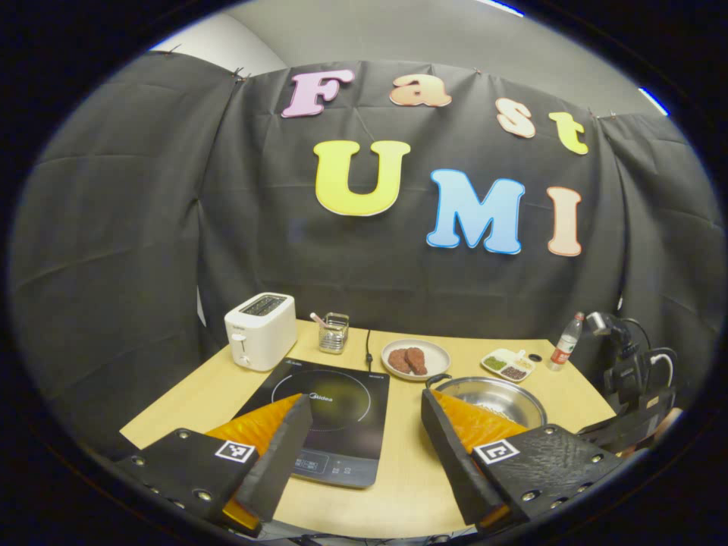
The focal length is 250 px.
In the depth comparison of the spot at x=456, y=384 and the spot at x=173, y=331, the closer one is the spot at x=456, y=384.
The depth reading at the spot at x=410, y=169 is 77.0 centimeters.
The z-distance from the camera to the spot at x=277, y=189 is 84.1 centimeters.
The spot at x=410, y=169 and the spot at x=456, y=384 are 76.5 centimeters apart.
